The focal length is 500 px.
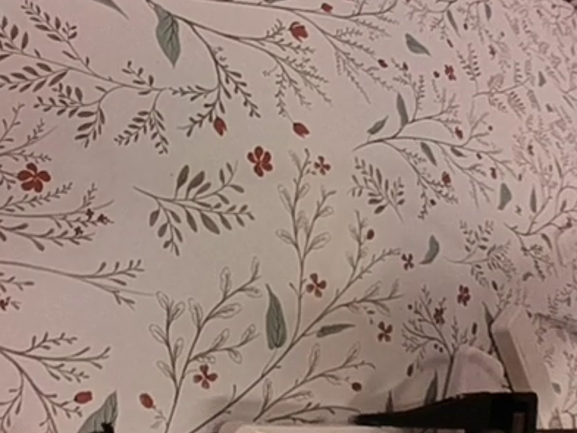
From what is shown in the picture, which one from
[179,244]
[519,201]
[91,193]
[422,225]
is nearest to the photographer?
[91,193]

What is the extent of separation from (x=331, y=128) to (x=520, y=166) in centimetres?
25.2

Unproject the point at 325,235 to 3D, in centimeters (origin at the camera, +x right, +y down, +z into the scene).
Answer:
(2.2, 1.2, 30.4)

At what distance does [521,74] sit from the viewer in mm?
522

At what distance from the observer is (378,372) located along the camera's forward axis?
30.6 cm

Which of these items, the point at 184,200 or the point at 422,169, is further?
the point at 422,169

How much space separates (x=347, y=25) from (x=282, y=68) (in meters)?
0.083

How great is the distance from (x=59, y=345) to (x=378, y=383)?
0.195 m

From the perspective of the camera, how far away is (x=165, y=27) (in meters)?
0.268

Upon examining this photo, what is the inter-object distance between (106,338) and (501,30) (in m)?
0.523

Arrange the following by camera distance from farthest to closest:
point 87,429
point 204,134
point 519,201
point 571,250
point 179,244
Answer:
point 571,250
point 519,201
point 204,134
point 179,244
point 87,429

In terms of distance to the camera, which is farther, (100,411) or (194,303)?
(194,303)

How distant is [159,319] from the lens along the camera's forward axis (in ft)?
0.769

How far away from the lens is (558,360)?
44.8cm

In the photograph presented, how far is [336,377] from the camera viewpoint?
0.287 metres

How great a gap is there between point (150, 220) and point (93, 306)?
5.1cm

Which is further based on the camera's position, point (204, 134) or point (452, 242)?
point (452, 242)

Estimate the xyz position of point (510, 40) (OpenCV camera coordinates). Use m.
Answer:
(0.261, -0.207, 0.527)

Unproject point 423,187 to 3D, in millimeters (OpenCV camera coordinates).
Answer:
(102, -22, 369)

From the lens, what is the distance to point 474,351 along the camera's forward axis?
1.106ft

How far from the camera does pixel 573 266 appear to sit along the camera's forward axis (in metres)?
0.502

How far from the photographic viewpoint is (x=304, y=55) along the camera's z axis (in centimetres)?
32.6

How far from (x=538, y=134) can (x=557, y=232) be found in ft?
0.370
